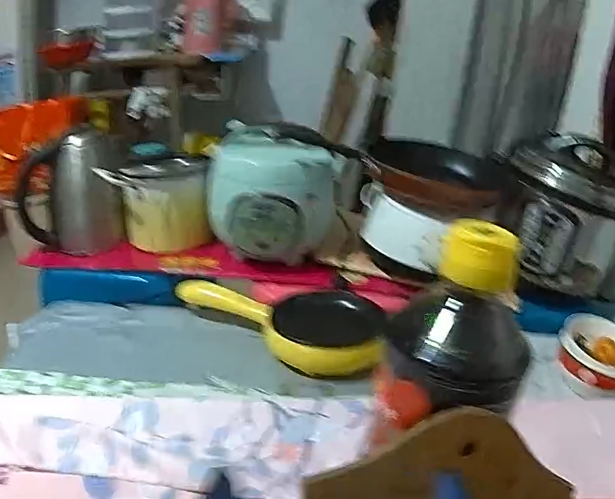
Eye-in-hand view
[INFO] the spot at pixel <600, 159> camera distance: 2.5 feet
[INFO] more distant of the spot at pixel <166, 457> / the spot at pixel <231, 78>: The spot at pixel <231, 78>
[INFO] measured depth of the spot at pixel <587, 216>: 2.3 feet
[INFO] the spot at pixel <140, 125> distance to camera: 5.9 feet
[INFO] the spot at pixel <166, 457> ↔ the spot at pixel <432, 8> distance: 6.6 feet
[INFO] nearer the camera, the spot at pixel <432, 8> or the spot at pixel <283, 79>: The spot at pixel <432, 8>
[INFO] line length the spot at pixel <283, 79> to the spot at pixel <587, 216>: 5.7 feet
